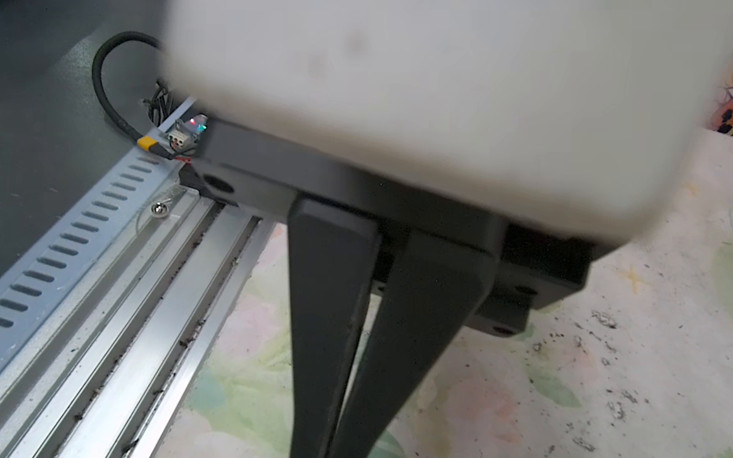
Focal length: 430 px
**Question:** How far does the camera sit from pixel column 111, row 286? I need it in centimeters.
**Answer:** 25.3

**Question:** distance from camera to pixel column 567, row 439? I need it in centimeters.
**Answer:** 22.8

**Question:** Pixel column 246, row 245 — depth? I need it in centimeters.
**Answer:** 30.3

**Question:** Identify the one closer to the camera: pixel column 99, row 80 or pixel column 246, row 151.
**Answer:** pixel column 246, row 151

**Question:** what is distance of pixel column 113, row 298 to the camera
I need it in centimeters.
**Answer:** 24.7

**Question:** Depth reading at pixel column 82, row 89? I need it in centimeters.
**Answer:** 39.2

